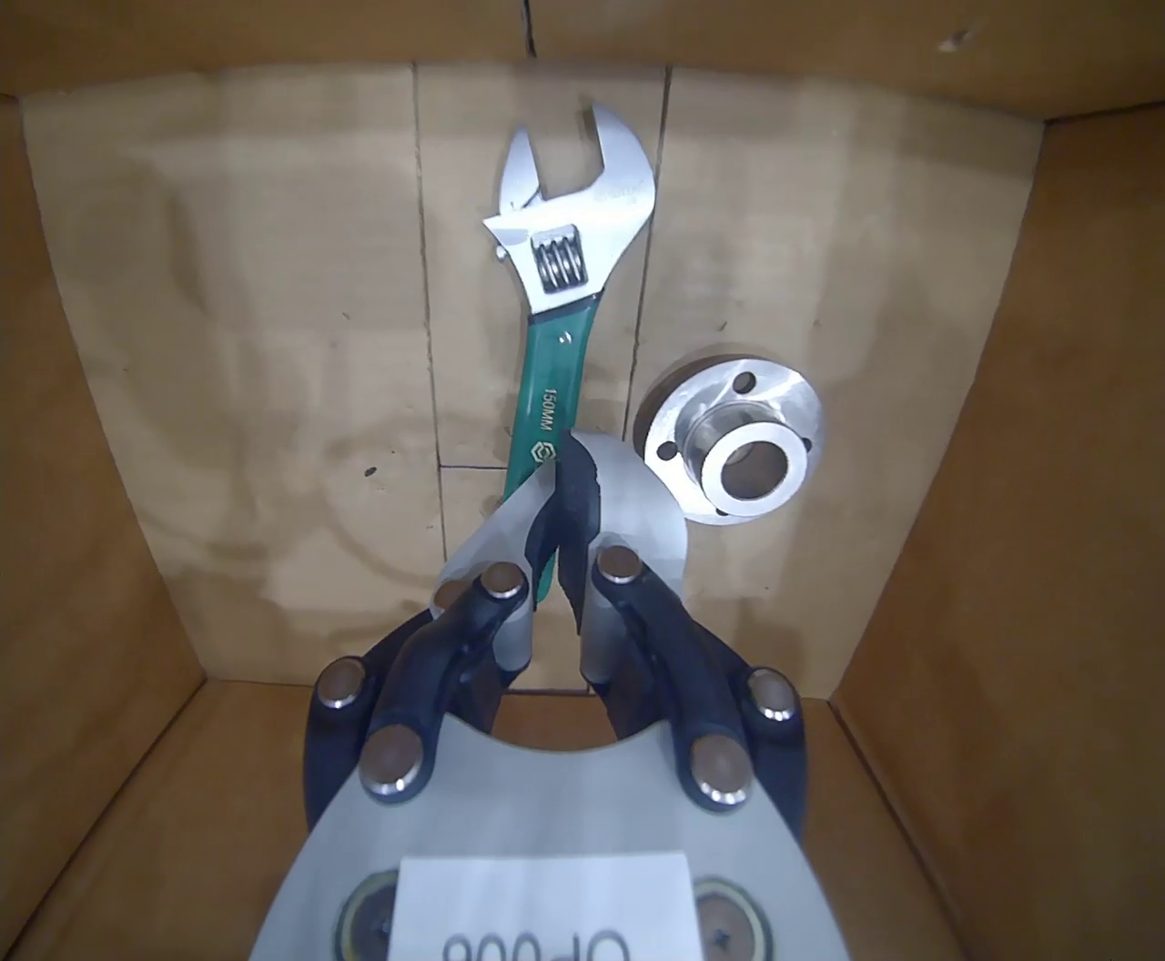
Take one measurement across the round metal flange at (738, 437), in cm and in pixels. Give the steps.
Real span ~ 5.2 cm
Opposite edges: (686, 368), (787, 502)
Span in pixels = sqrt((787 - 686)**2 + (502 - 368)**2) = 168 px
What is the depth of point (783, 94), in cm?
10.5
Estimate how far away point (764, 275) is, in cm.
12.4
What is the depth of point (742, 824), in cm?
5.2
